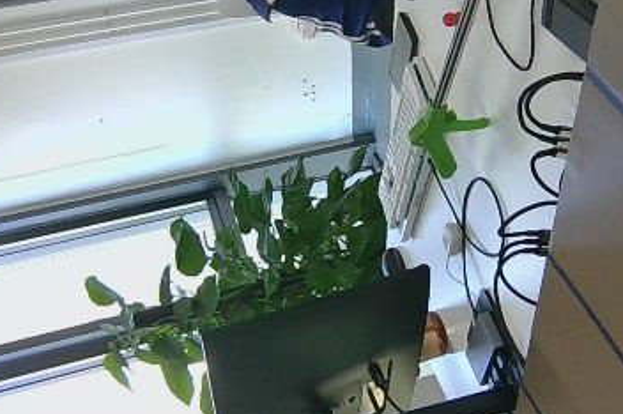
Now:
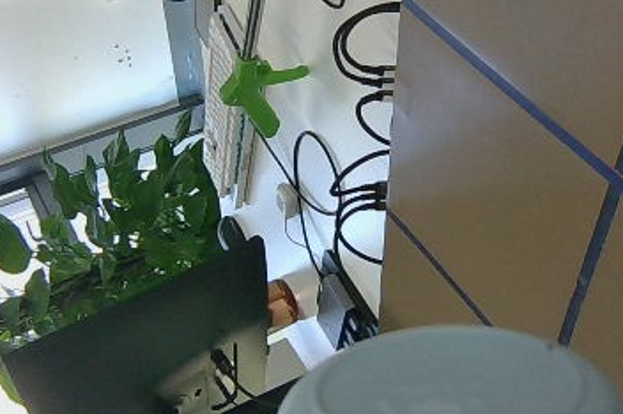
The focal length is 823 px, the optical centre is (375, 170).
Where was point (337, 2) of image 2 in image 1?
[524, 66]
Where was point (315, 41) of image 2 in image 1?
[499, 97]
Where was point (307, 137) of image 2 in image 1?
[479, 182]
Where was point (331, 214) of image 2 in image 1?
[493, 256]
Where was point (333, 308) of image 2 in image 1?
[483, 344]
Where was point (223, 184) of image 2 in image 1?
[394, 217]
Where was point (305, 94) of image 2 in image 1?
[482, 144]
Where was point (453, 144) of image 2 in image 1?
[617, 201]
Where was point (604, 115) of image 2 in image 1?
out of view
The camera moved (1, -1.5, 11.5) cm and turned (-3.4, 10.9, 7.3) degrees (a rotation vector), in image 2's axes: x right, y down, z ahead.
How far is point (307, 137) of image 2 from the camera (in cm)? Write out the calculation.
In image 1: (479, 182)
Lens distortion: small
Without the rotation = (479, 182) rotated by (3.4, -10.9, -7.3) degrees = (320, 130)
Shift in x = 320 - 307 = 13 px
Pixels from centre = 320 - 375 = -55 px
Depth = (focal length × move right - pixels from centre × move ahead) / shift = (823 × 1 - (-55) × 11.5) / 13 = (823 - (-632.5)) / 13 = 1455.5 / 13 = 112.0 cm
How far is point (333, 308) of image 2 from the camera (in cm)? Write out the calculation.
In image 1: (483, 344)
Lens distortion: small
Without the rotation = (483, 344) rotated by (3.4, -10.9, -7.3) degrees = (344, 287)
Shift in y = 287 - 308 = -21 px
Pixels from centre = 287 - 170 = 117 px
Depth = (focal length × move down - pixels from centre × move ahead) / shift = (823 × (-1.5) - 117 × 11.5) / (-21) = (-1234.5 - 1345.5) / (-21) = -2580 / (-21) = 122.9 cm
